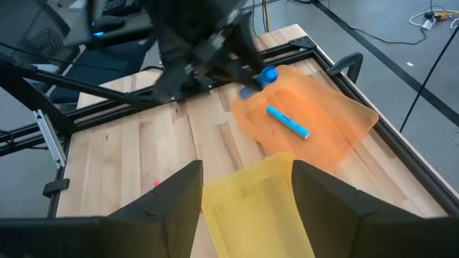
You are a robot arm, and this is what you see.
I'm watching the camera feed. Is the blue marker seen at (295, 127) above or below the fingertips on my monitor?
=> above
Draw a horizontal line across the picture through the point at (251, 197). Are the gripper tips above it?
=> yes
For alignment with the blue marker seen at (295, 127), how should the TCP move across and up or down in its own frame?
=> 14.1cm right / 12.1cm down
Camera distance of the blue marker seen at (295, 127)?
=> 51.5cm
